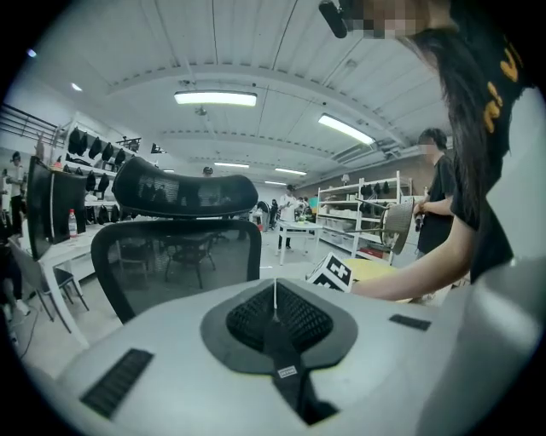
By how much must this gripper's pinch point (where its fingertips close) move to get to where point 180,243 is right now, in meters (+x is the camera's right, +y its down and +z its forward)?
(-0.287, 0.029, 0.222)

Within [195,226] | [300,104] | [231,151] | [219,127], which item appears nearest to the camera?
[195,226]

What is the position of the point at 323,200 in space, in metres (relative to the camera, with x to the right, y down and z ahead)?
(1.814, -0.585, 4.472)

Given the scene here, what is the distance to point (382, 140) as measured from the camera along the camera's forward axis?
2122 mm

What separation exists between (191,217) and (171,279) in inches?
7.69

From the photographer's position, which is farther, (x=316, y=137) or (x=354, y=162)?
(x=354, y=162)

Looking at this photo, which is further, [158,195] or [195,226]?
[195,226]

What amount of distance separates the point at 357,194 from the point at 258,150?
312.1cm

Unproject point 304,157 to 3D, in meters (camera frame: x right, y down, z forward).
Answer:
(1.009, -1.901, 3.884)

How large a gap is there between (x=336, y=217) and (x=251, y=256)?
3.935 m

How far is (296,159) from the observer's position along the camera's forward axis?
13.469ft

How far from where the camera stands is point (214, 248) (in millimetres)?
409

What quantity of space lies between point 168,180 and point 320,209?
462.3 cm

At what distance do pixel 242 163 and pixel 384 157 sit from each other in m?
4.566

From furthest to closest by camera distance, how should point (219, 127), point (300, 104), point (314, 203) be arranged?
point (314, 203) > point (219, 127) > point (300, 104)

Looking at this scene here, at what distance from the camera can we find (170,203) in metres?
0.254

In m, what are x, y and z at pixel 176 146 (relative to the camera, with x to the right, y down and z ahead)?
(-3.017, -2.194, 3.128)

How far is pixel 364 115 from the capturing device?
147.2 cm

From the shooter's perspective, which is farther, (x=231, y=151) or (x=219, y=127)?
(x=231, y=151)

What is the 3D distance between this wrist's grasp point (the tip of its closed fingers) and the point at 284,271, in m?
2.270

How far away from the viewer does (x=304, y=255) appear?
9.743 ft

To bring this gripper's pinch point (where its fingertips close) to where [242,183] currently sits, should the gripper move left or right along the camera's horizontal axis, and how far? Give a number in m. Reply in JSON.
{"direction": "left", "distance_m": 0.104}

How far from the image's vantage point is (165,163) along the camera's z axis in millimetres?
4072

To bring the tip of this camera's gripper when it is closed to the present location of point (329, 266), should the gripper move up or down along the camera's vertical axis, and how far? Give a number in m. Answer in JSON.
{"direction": "down", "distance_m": 0.041}

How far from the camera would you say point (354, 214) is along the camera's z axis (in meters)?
2.997

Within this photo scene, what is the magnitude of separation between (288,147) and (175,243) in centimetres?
354.3

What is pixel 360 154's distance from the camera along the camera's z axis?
268.2 cm
